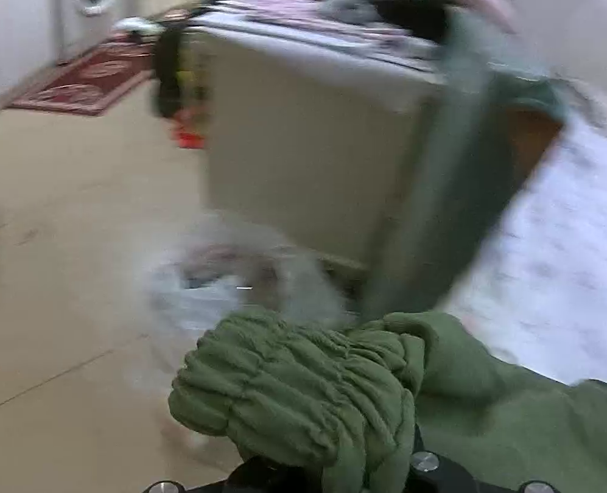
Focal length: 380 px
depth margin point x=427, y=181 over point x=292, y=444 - 14.7 inches.
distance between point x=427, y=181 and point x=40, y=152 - 54.4 inches.
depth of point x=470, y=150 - 13.4 inches.
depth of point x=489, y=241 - 15.0 inches.
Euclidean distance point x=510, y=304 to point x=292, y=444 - 13.9 inches.
